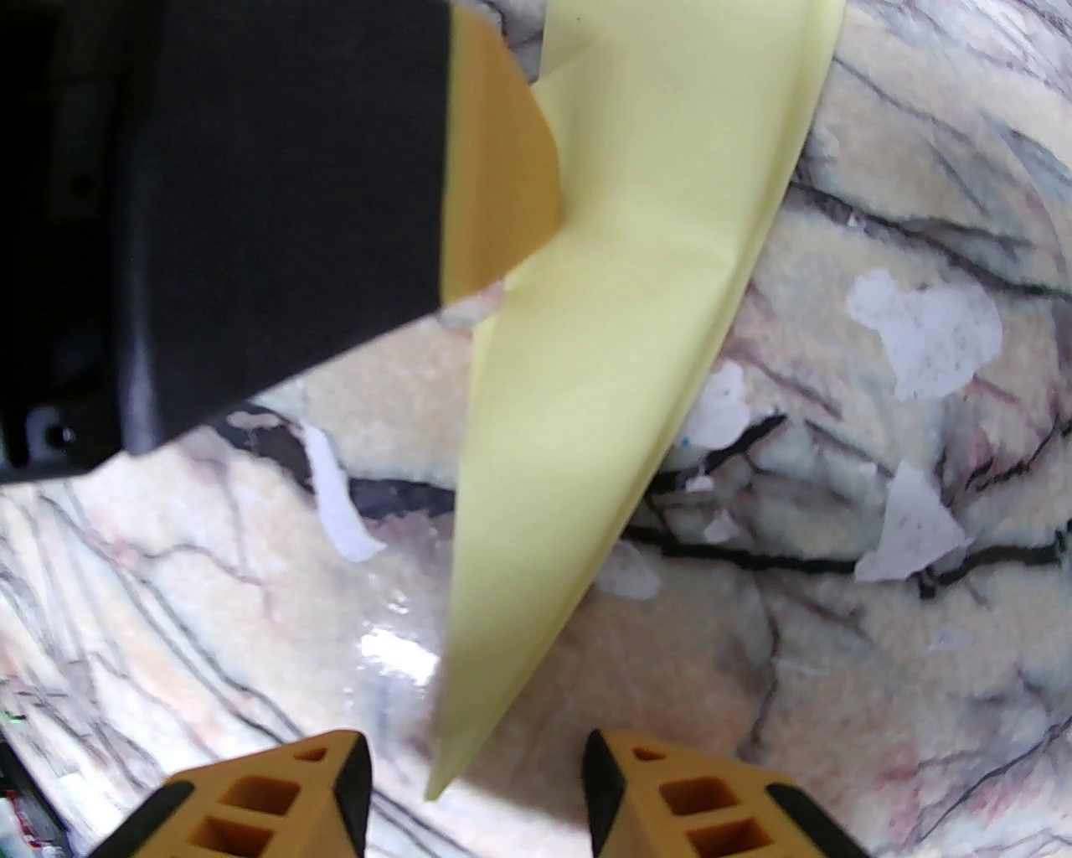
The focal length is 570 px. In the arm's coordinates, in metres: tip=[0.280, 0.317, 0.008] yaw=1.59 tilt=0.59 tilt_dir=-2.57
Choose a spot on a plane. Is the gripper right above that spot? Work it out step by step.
Plane: pixel (603, 335)
Spot straight below the gripper: (512, 695)
Offset right in the image ≈ 0.017 m
Offset up in the image ≈ 0.064 m
Image right, in the arm's axes = (cos(yaw), sin(yaw)) = (cos(1.59), sin(1.59)) = (-0.019, 1.000)
Image up, in the arm's axes = (-sin(yaw), cos(yaw)) = (-1.000, -0.019)
Move = offset right × image right + offset up × image up = 0.017 × (-0.019, 1.000) + 0.064 × (-1.000, -0.019) = (-0.064, 0.016) m
New position = tip + move = (0.280, 0.317) + (-0.064, 0.016) = (0.216, 0.333) m
Distance to move = √((-0.064)² + 0.016²) = 0.066 m
Lined up (within 0.02 m)? 0.066 ≥ 0.02, so no
